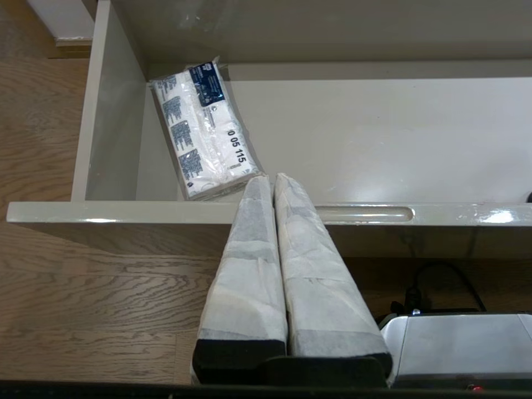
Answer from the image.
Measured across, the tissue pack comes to 10.5 centimetres.
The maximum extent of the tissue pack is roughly 19.5 centimetres.
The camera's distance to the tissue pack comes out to 50.7 centimetres.
